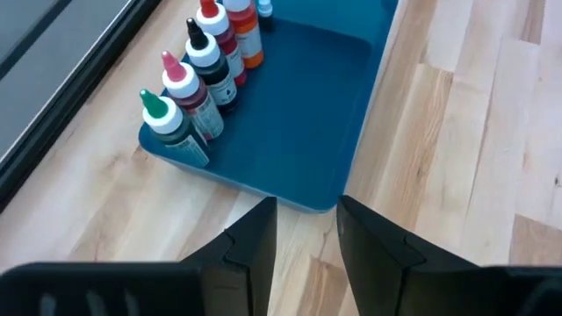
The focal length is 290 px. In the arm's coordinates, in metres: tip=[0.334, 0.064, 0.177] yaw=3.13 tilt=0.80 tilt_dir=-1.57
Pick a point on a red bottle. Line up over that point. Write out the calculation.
Red bottle: pixel (212, 17)
Where the gripper would land: (298, 263)
Error right in the image ≈ -0.075 m
Error up in the image ≈ 0.196 m
Image right, in the arm's axes = (cos(yaw), sin(yaw)) = (cos(3.13), sin(3.13)) = (-1.000, 0.012)
Image up, in the arm's axes = (-sin(yaw), cos(yaw)) = (-0.012, -1.000)
Move = error right × image right + error up × image up = -0.075 × (-1.000, 0.012) + 0.196 × (-0.012, -1.000) = (0.073, -0.197) m
Target = tip + move = (0.334, 0.064) + (0.073, -0.197) = (0.407, -0.133) m
Length of the move = √(0.073² + (-0.197)²) = 0.210 m
Lined up already (within 0.02 m)? 0.210 ≥ 0.02, so no
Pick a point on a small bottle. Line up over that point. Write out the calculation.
Small bottle: pixel (188, 91)
Where the gripper would land: (298, 263)
Error right in the image ≈ -0.091 m
Error up in the image ≈ 0.126 m
Image right, in the arm's axes = (cos(yaw), sin(yaw)) = (cos(3.13), sin(3.13)) = (-1.000, 0.012)
Image up, in the arm's axes = (-sin(yaw), cos(yaw)) = (-0.012, -1.000)
Move = error right × image right + error up × image up = -0.091 × (-1.000, 0.012) + 0.126 × (-0.012, -1.000) = (0.089, -0.127) m
Target = tip + move = (0.334, 0.064) + (0.089, -0.127) = (0.423, -0.063) m
Length of the move = √(0.089² + (-0.127)²) = 0.155 m
Lined up already (within 0.02 m)? 0.155 ≥ 0.02, so no
